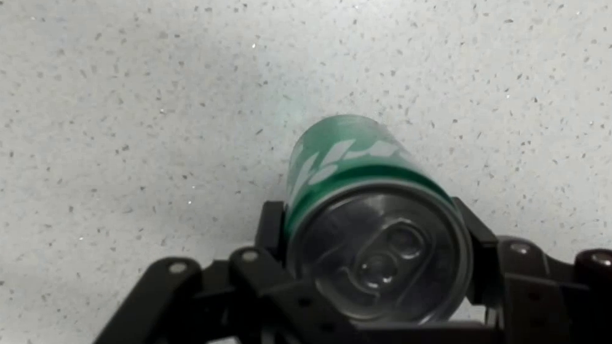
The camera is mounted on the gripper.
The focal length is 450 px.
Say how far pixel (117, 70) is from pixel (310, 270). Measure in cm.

about 13.2 cm

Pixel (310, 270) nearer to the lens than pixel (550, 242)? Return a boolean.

true

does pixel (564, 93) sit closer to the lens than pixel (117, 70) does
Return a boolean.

false

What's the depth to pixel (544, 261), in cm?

about 12.5 cm

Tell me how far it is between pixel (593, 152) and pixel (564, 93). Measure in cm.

about 4.1 cm

